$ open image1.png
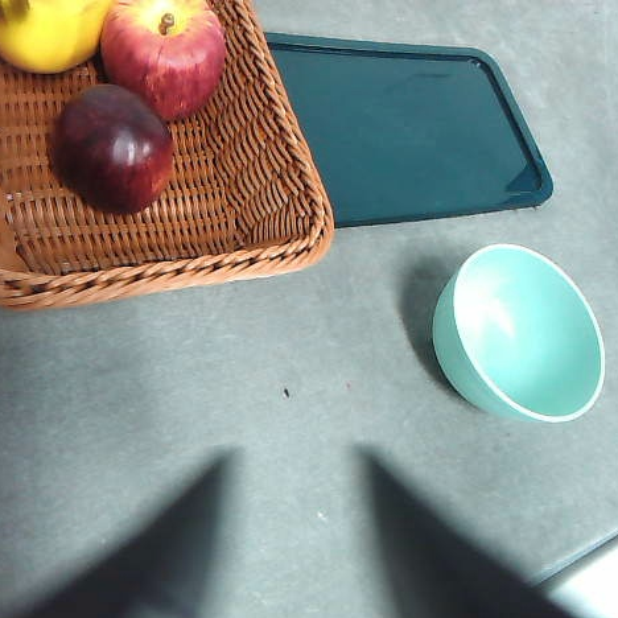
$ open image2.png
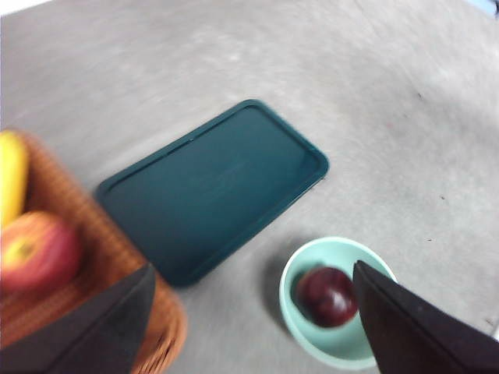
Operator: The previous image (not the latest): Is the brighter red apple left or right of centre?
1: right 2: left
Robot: 2
